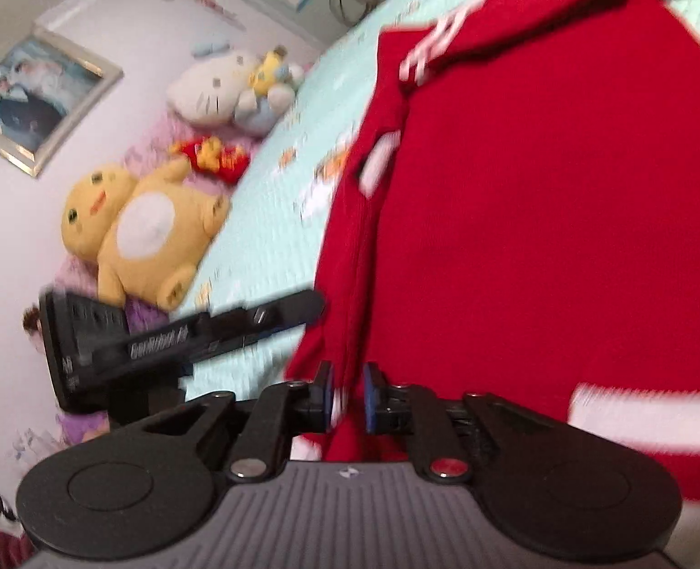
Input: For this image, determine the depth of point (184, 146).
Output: 124.8 centimetres
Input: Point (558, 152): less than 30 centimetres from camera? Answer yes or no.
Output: yes
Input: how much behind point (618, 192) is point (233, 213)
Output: 84.8 centimetres
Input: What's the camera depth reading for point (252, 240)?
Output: 57.6 centimetres
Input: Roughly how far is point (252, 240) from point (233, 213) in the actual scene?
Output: 43.4 centimetres
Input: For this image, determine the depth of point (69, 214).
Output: 86.8 centimetres
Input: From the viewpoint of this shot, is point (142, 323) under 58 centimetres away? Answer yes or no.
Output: no
